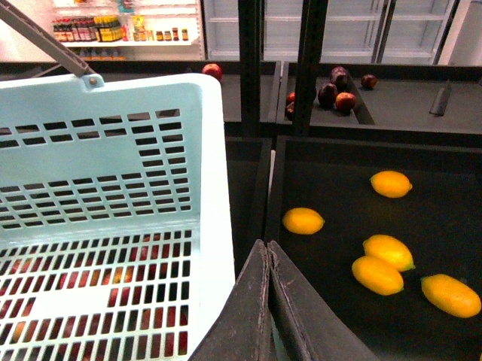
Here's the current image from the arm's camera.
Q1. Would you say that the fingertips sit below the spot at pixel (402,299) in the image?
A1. no

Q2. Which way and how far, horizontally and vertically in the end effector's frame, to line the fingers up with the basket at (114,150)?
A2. left by 5.9 inches / down by 2.5 inches

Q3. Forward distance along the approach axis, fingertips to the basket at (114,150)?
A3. 9.0 inches

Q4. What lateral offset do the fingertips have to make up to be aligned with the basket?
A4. left by 5.9 inches

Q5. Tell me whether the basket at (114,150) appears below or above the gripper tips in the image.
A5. above

